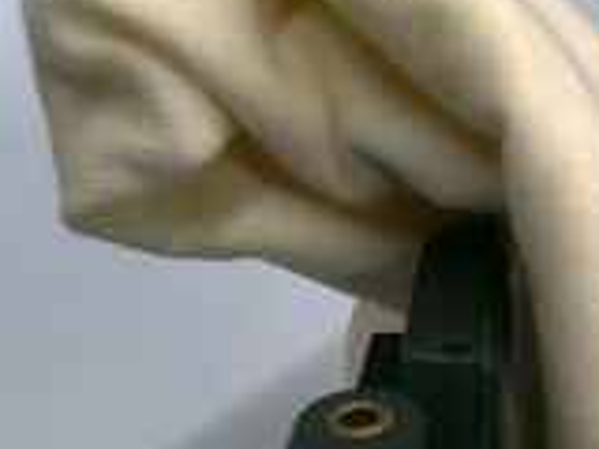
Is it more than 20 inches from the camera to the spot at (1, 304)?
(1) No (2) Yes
1
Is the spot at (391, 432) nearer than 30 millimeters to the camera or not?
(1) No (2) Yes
1
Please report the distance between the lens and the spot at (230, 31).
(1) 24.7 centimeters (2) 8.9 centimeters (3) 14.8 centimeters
2
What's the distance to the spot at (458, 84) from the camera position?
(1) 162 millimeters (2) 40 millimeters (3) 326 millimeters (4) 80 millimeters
4
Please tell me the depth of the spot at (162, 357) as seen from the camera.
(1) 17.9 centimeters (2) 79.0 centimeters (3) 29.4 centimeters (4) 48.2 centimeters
3
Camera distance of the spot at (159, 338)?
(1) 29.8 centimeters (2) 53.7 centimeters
1
